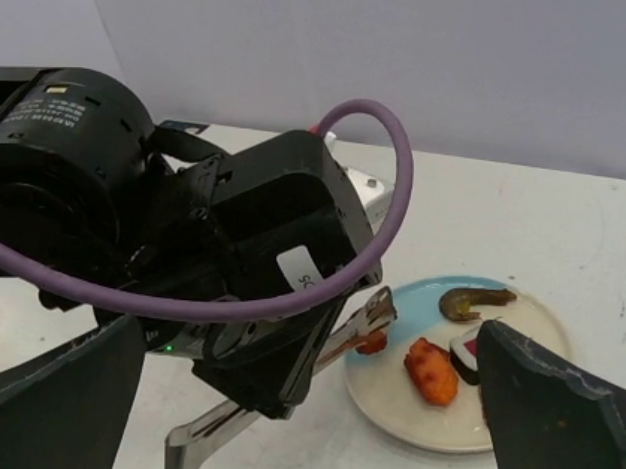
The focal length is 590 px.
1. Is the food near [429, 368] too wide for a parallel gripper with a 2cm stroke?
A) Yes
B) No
A
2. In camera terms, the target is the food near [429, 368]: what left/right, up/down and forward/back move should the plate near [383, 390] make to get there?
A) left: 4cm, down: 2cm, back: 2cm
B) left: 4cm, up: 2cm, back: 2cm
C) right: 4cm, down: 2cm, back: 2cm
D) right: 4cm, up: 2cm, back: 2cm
D
